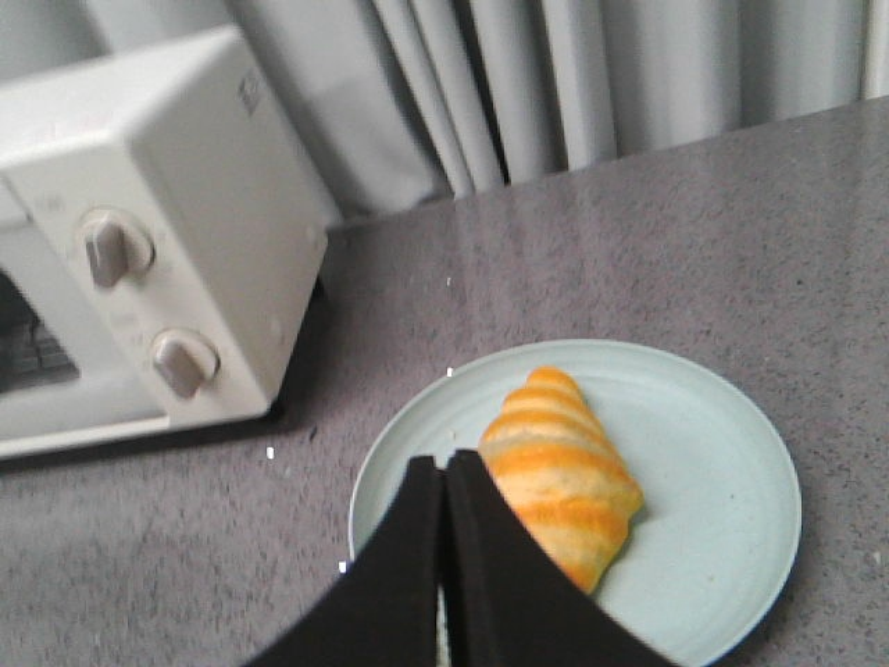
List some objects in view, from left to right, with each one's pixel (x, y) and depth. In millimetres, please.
white toaster oven: [163, 238], 336 mm
orange croissant: [546, 452], 297 mm
light green plate: [711, 546], 297 mm

